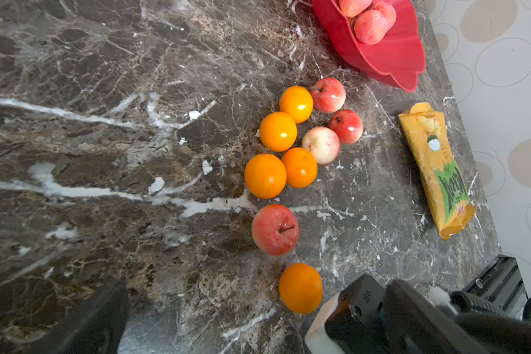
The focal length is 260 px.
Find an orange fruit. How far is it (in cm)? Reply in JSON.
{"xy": [300, 288], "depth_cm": 19.1}
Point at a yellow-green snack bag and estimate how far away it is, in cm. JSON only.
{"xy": [440, 171], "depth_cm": 40.6}
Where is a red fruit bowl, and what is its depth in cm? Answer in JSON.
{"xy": [394, 61], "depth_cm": 40.4}
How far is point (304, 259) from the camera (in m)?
0.234
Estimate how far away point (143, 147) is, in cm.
17.6
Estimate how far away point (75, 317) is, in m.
0.075
